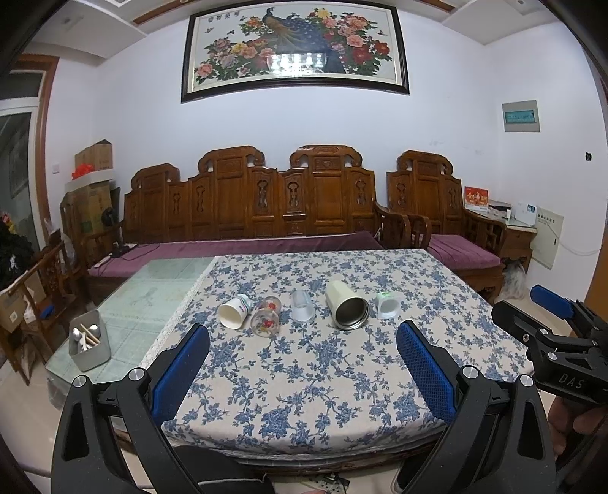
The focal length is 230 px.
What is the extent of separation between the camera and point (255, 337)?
53.0 cm

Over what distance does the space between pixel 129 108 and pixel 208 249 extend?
1624 millimetres

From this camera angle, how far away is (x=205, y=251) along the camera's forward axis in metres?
1.405

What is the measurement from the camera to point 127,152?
1494 mm

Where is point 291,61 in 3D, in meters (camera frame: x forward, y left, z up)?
(1.297, 0.092, 1.475)

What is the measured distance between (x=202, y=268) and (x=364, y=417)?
0.823 metres

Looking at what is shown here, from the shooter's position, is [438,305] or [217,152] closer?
[438,305]

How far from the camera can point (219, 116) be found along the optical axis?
1.456m

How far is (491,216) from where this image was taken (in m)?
1.348

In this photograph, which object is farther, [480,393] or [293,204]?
[293,204]

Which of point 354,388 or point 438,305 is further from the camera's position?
point 438,305

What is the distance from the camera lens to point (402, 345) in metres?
0.106

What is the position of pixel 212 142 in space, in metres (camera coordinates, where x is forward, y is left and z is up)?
(1.526, 0.693, 0.877)

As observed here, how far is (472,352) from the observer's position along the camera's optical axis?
1.354 ft

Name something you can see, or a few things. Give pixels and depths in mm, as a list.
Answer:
- floral tablecloth (323, 380): 410 mm

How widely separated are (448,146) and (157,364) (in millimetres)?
2148

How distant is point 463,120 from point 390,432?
7.366 ft

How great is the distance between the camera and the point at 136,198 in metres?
1.589
